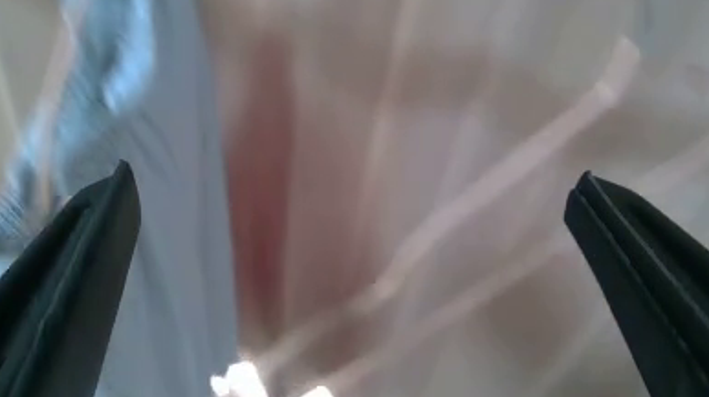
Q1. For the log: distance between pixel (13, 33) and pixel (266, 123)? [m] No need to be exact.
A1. About 0.32 m

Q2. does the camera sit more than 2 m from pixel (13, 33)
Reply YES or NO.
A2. NO

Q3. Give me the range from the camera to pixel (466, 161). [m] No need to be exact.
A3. About 0.68 m

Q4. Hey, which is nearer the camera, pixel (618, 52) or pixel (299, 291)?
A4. Pixel (618, 52)

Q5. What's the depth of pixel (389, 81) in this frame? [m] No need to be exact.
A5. About 0.62 m

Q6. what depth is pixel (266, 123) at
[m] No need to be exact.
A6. About 0.69 m

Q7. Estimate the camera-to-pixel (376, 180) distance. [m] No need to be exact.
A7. About 0.73 m

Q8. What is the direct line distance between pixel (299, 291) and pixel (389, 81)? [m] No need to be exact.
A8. About 0.43 m

